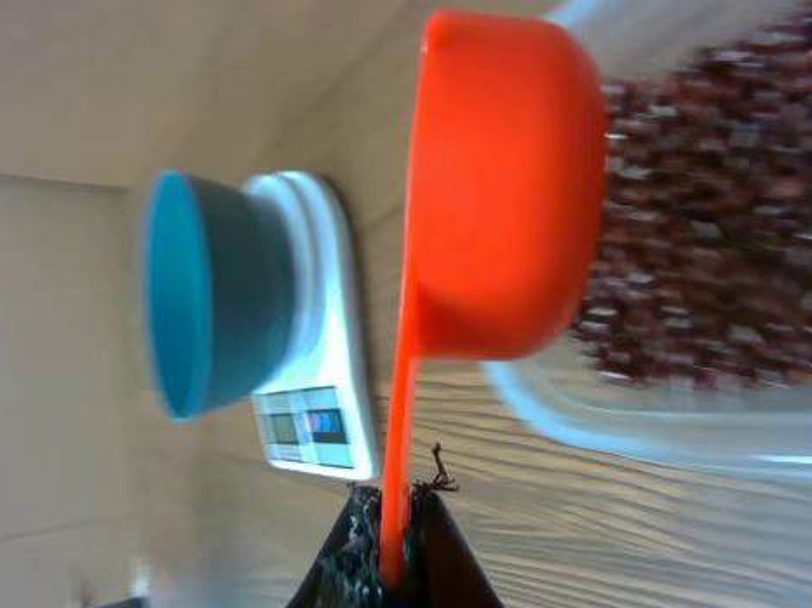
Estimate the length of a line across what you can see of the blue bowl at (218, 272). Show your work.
Actual size: about 13.6 cm
Edges: (219, 185), (219, 406)
Apparent size = 406 - 185 = 221 px
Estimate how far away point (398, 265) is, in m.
0.343
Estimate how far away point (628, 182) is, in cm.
16.7
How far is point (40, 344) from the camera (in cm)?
98.6
